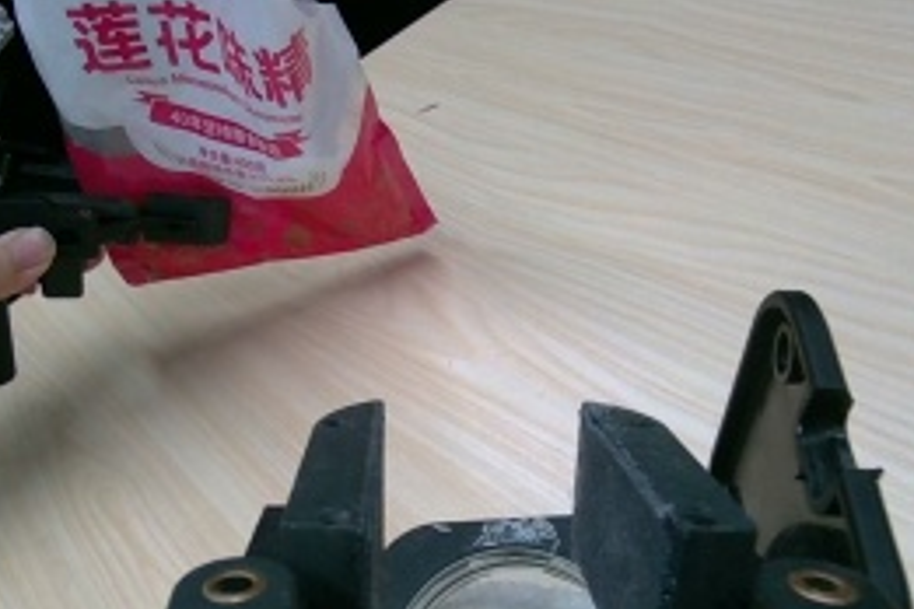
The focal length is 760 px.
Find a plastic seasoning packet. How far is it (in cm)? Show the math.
Pixel: (208, 89)
Opposite edges: (69, 143), (373, 95)
Size in the image = √((373 − 69)² + (143 − 95)²) = 308 px
Real size ≈ 12.8 cm
Depth = focal length × real size / size in the image = 760 × 12.8 / 308 = 31.6 cm
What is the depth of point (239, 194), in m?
0.343
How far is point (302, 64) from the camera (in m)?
0.287
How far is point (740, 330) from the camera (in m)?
0.322
